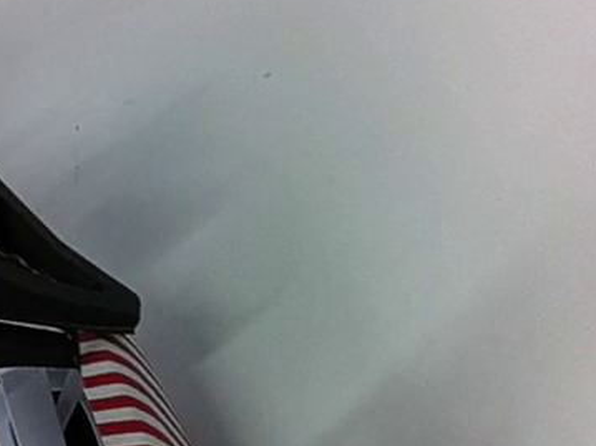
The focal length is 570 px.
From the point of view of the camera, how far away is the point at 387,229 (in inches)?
10.59

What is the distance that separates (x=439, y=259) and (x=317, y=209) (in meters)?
0.06

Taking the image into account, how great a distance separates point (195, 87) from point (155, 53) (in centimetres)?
5.4

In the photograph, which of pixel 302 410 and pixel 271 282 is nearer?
pixel 302 410

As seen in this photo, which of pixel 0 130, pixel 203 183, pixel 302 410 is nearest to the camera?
pixel 302 410

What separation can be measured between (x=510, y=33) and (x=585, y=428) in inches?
10.46

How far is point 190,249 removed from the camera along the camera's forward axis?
0.27 m

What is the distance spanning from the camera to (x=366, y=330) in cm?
23.8

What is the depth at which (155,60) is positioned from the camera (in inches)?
14.50

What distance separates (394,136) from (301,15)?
0.450 feet

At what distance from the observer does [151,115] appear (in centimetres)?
33.3

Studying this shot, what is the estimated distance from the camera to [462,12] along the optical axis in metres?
0.38

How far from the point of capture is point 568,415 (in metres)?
0.21

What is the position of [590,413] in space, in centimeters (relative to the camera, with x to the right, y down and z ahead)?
(12.2, 7.6, 20.6)

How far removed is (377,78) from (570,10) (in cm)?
17.6

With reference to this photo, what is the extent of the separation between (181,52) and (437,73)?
0.17 meters

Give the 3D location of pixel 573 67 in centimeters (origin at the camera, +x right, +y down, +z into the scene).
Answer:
(18.0, -10.4, 33.7)

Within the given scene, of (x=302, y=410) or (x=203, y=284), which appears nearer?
(x=302, y=410)

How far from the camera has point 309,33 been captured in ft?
1.22

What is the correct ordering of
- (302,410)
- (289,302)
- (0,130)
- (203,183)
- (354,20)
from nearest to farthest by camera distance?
(302,410)
(289,302)
(203,183)
(0,130)
(354,20)

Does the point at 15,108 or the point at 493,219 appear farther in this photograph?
the point at 15,108

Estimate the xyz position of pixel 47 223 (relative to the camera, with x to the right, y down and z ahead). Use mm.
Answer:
(-136, -1, 289)

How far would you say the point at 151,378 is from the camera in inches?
6.59
